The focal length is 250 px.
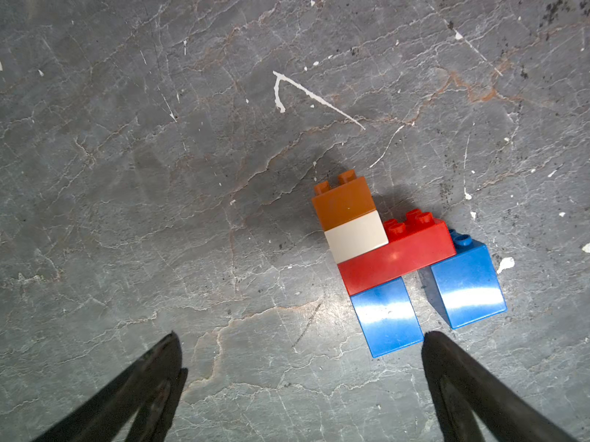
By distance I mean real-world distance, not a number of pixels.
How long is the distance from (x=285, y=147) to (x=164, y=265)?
0.390ft

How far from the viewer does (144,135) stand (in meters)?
0.175

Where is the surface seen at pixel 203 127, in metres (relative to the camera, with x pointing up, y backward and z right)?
(0.059, -0.170, -0.062)

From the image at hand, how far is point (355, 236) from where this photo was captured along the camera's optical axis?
0.137 m

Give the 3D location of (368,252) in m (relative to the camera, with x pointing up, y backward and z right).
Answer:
(-0.016, -0.137, 0.041)

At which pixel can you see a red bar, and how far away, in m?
[397, 256], 0.136 m

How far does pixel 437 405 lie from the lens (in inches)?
3.54

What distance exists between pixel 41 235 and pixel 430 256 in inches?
10.68

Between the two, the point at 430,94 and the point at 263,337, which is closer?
the point at 430,94

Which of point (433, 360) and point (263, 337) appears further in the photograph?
point (263, 337)

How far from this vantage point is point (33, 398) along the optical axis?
215 millimetres

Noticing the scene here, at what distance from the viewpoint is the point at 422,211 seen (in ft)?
0.527

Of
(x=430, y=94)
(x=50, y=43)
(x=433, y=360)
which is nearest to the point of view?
(x=433, y=360)

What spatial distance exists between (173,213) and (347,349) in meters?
0.154

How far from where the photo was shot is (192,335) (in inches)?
7.55

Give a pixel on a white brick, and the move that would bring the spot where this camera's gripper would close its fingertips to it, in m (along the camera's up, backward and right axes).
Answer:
[356,237], offset (0.039, -0.040, 0.030)

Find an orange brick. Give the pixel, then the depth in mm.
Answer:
[343, 202], 135 mm

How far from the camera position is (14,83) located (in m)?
0.181

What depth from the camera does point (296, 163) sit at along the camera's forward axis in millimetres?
166

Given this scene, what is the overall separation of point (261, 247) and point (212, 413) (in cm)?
13.0
